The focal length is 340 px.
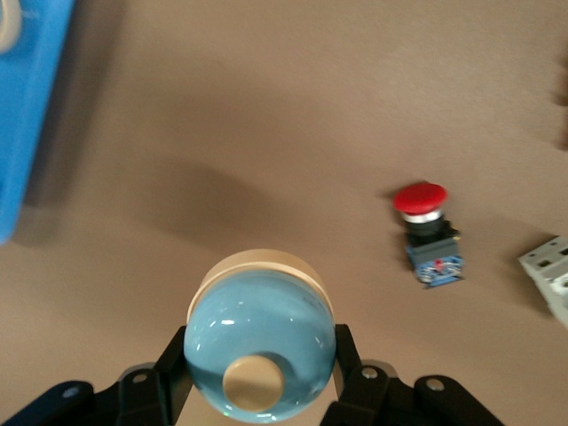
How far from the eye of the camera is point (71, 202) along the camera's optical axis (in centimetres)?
30.1

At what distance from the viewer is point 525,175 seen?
0.866 feet

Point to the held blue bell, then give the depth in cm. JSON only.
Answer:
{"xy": [261, 342], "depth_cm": 11.3}

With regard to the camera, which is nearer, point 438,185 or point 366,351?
point 438,185

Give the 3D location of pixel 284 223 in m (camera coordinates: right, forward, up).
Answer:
(-0.001, 0.293, -0.007)

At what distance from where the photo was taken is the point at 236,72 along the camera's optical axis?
253mm

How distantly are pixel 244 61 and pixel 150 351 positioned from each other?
29.5 centimetres

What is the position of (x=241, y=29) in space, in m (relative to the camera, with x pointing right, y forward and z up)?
(-0.032, 0.243, 0.132)

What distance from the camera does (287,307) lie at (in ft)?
0.387

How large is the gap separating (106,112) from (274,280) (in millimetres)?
227

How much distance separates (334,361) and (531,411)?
341 mm

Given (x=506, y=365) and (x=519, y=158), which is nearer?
(x=519, y=158)

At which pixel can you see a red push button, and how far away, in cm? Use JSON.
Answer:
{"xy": [424, 233], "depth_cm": 25.8}

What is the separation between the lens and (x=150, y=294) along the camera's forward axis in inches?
12.93

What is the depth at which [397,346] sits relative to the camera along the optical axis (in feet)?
1.076

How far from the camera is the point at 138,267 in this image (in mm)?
319

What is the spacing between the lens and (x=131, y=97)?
265mm

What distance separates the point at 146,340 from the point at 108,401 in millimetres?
266

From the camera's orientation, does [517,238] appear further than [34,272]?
No
